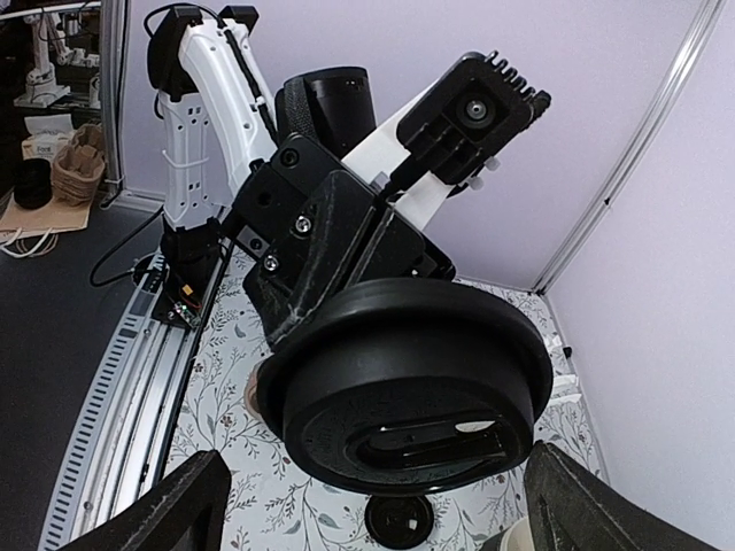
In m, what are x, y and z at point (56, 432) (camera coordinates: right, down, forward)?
(-0.412, 0.210, 0.371)

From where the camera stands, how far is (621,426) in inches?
22.75

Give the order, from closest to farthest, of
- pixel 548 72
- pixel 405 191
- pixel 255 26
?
pixel 405 191 < pixel 255 26 < pixel 548 72

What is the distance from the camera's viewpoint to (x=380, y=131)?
0.170 m

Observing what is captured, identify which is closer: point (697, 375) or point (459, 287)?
point (459, 287)

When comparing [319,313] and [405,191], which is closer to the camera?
[319,313]

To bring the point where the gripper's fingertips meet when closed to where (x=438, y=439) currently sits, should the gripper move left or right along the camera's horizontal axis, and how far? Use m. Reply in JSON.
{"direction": "right", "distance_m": 0.018}

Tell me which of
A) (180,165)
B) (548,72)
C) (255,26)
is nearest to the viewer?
(180,165)

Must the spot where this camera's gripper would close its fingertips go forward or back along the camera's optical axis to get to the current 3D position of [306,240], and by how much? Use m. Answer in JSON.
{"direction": "forward", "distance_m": 0.059}

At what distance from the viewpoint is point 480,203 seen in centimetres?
78.1

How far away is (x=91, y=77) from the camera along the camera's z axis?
88.6 centimetres

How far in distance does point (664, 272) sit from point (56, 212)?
117.4cm

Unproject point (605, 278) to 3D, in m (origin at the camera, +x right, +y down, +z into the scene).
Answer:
(0.495, 0.012, 0.719)

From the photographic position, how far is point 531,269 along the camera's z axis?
90.6 centimetres

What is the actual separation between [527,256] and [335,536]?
0.727 m

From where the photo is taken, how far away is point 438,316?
0.086 m

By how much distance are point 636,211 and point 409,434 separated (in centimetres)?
78.5

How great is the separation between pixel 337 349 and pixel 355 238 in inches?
1.92

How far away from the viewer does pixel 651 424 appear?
20.24 inches

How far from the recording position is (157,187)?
731 mm

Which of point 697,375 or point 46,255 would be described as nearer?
point 697,375

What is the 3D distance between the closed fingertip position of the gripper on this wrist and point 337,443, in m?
0.013

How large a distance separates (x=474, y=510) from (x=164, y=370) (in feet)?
1.594

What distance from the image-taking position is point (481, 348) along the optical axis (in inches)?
3.43

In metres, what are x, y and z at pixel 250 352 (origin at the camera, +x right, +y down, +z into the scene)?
(-0.179, 0.121, 0.565)

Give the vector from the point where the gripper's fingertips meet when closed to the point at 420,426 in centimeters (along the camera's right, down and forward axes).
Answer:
(1.2, -1.3, 0.0)

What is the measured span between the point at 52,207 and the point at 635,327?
3.868 feet
